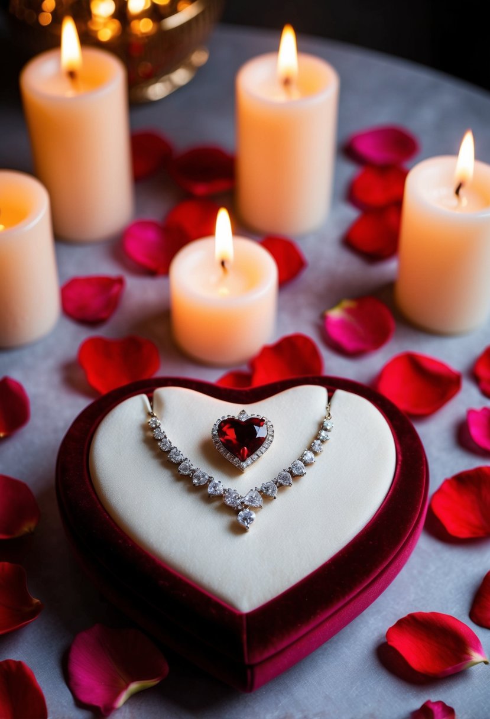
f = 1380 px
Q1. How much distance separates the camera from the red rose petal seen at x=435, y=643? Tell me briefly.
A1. Close to 64.5 cm.

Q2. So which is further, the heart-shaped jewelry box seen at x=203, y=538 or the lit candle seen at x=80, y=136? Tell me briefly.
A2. The more distant is the lit candle.

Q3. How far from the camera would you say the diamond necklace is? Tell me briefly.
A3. Estimated at 64.4 cm.

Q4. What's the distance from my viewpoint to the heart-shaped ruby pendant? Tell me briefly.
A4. The camera is 65.6 cm from the heart-shaped ruby pendant.

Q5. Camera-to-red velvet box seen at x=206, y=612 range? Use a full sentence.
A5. The red velvet box seen at x=206, y=612 sits about 61.1 cm away.

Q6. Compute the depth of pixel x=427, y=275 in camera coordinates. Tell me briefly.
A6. I'd say 77.8 cm.

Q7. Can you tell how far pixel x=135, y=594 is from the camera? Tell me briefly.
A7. Pixel x=135, y=594 sits about 62.7 cm away.

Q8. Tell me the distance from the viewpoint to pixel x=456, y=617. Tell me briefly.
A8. Close to 65.9 cm.

